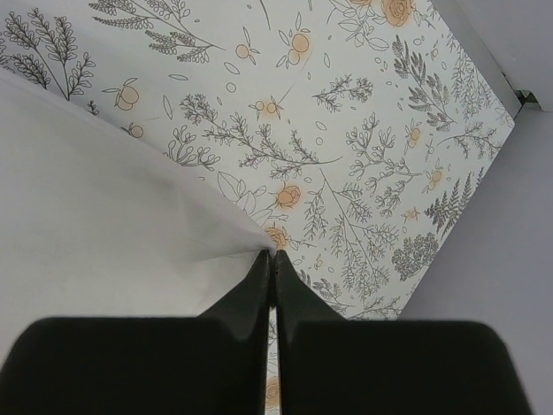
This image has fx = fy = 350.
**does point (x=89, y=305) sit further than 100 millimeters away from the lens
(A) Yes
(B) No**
(A)

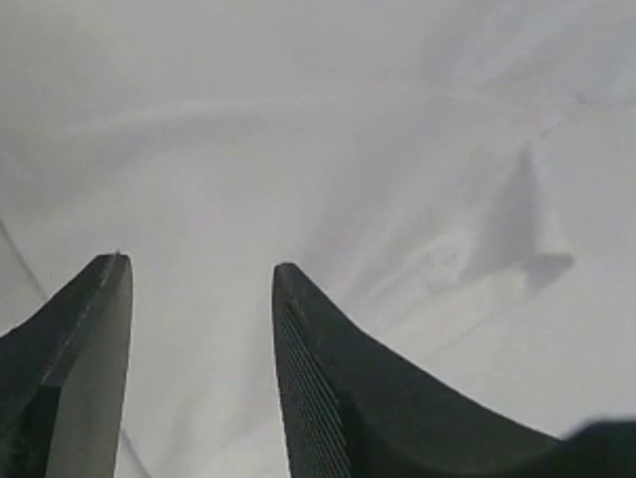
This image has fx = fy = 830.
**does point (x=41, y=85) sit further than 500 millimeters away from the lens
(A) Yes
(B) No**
(B)

